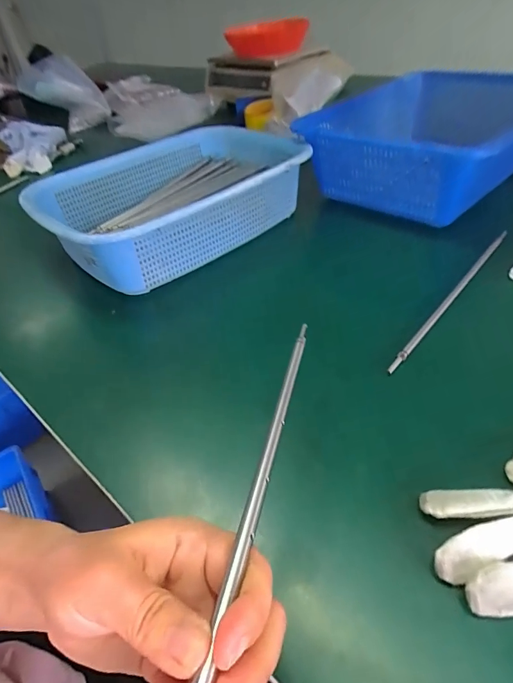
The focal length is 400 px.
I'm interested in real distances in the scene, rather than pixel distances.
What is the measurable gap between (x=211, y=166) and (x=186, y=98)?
36.4cm

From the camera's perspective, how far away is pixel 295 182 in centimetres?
51.4

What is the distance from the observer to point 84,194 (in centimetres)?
52.5

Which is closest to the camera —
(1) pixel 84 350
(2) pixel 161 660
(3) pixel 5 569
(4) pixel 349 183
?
(2) pixel 161 660

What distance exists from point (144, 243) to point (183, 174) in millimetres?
228

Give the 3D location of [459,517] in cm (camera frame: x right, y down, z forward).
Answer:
(12.0, 10.4, 23.5)

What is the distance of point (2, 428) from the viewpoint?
0.998 meters

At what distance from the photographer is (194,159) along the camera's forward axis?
59.8 cm

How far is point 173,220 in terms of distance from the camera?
40.7cm

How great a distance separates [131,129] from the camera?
2.721 feet

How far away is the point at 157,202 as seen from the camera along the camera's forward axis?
561 mm

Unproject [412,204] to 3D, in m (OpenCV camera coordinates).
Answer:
(0.196, -0.173, 0.500)

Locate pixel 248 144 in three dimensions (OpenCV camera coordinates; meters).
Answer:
(-0.012, -0.283, 0.571)

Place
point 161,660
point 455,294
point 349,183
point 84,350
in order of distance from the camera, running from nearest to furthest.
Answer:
point 161,660
point 455,294
point 349,183
point 84,350

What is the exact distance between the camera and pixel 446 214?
49.9 cm

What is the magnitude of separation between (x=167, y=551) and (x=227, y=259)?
0.391 meters

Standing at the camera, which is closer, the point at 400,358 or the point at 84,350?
the point at 400,358

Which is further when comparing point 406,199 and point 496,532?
point 406,199

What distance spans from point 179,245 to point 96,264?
91 millimetres

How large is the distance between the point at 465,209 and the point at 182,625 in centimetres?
54.4

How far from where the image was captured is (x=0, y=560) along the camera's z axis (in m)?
0.213

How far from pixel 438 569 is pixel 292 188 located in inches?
17.35

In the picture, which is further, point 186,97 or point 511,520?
point 186,97
